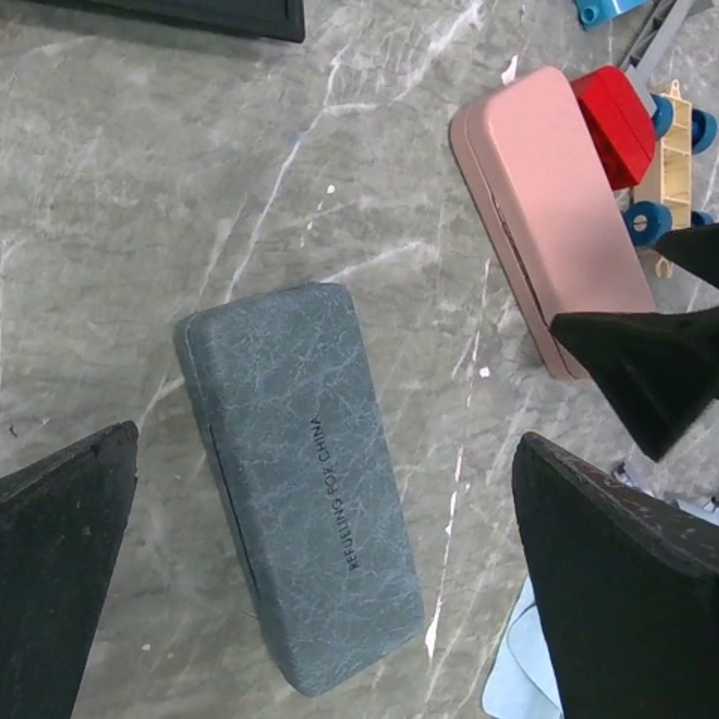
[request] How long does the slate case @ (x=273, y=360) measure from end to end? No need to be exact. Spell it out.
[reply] One hundred fifty-nine millimetres.
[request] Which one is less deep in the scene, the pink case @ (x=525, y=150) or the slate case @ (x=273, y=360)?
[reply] The slate case.
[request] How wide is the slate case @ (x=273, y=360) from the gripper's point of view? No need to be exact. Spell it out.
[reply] Seventy millimetres.
